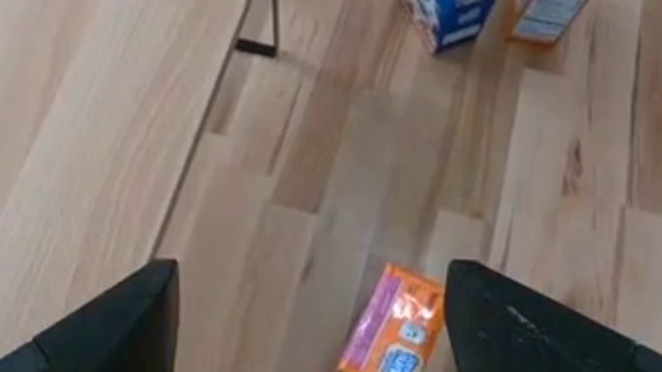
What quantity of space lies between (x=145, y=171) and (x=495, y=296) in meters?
0.294

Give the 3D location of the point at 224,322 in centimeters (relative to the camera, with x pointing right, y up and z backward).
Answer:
(-7.9, -10.1, -47.6)

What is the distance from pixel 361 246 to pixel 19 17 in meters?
0.289

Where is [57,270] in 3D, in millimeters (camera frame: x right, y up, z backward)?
(-146, -45, -334)

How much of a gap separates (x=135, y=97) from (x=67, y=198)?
0.234 feet

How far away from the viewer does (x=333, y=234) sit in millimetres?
506

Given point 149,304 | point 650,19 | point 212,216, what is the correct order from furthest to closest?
1. point 650,19
2. point 212,216
3. point 149,304

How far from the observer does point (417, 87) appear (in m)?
0.557

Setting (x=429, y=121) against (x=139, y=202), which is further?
(x=429, y=121)

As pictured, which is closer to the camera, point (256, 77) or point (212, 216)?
point (212, 216)

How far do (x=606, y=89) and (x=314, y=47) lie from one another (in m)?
0.246

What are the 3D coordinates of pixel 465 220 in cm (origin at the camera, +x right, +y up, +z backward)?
(10.2, -2.6, -51.7)

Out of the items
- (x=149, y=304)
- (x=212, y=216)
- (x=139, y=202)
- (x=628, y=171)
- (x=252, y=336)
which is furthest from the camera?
(x=628, y=171)

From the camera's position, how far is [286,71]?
0.555 metres

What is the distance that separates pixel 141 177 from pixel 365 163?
0.714 feet

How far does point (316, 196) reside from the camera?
516 millimetres

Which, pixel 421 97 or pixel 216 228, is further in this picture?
pixel 421 97

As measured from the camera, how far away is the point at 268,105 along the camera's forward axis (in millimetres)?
542

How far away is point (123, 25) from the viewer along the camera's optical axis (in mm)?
392

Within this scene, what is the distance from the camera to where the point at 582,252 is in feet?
1.683

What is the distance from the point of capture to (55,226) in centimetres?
34.2

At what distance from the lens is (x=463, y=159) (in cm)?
53.5

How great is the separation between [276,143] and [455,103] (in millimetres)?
152
